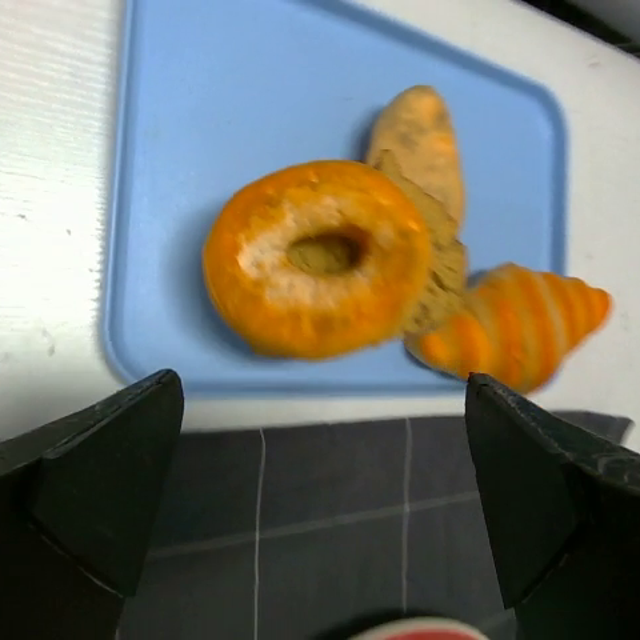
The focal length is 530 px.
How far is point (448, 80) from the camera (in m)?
0.342
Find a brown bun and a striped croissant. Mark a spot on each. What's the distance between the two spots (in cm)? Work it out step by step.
Brown bun: pixel (420, 140), depth ~ 27.8 cm
Striped croissant: pixel (511, 323), depth ~ 30.7 cm
Gap across the image ~ 11.3 cm
Depth gap = 30.7 - 27.8 = 2.9 cm
Total distance = sqrt(gap across the image**2 + depth gap**2) = sqrt(11.3**2 + 2.9**2) = 11.7 cm
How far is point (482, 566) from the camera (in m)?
0.352
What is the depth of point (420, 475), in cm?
32.8
